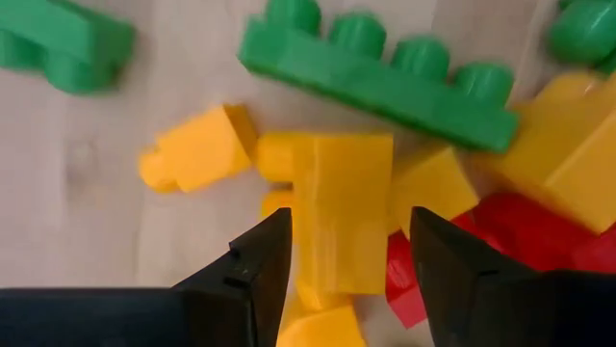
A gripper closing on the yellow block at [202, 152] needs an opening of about 0.030 metres.
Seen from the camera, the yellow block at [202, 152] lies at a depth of 0.145 metres.
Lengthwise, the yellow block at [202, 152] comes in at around 0.060 metres.
